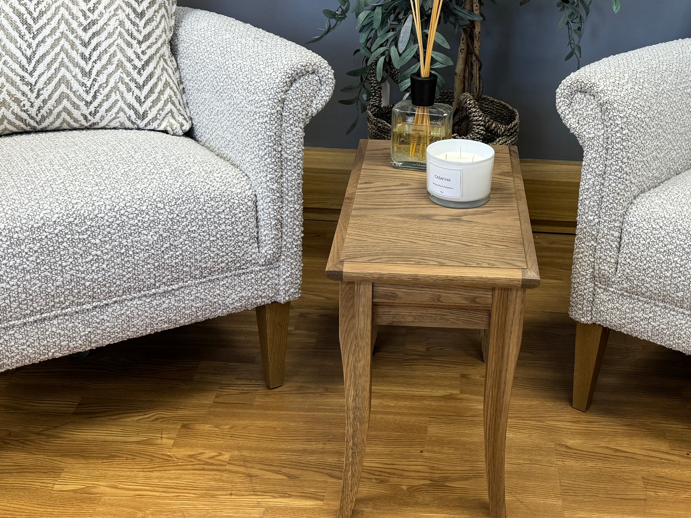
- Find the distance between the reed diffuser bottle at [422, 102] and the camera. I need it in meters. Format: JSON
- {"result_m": 2.04}
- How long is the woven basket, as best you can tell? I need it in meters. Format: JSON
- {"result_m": 0.29}
